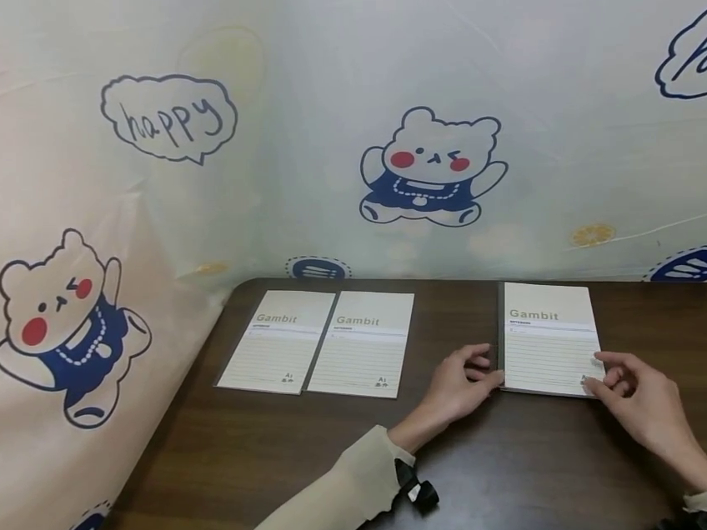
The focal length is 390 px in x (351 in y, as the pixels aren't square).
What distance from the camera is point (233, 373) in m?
0.652

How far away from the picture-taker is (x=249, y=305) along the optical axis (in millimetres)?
770

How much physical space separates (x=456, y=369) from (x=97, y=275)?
0.451m

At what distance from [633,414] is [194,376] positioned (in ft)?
2.048

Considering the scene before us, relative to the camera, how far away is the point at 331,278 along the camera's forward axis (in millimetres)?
773

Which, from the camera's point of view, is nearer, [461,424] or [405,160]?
[405,160]

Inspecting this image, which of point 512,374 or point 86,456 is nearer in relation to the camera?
point 86,456

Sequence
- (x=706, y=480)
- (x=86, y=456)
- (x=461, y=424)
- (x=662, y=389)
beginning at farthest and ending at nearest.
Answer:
(x=461, y=424) > (x=86, y=456) > (x=662, y=389) > (x=706, y=480)

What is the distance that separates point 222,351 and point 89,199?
32.6 centimetres

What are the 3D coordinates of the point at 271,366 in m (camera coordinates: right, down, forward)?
(-0.127, 0.179, 0.649)

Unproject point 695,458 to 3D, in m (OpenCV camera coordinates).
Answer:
(0.349, 0.221, 0.364)

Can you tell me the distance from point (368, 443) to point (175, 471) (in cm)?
29.1

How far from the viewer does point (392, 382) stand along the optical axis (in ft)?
1.908

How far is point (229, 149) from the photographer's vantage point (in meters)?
0.518

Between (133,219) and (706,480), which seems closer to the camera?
(706,480)

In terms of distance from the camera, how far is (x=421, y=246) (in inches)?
24.92

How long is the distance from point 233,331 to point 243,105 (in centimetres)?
43.7

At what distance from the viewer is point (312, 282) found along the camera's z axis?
0.774 m

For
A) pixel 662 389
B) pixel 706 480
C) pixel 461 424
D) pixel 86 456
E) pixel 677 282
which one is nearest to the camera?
pixel 706 480

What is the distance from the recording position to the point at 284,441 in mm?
549

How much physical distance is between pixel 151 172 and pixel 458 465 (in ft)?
1.937

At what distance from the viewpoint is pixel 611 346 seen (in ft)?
1.907

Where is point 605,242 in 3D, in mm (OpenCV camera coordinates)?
(385, -38, 554)
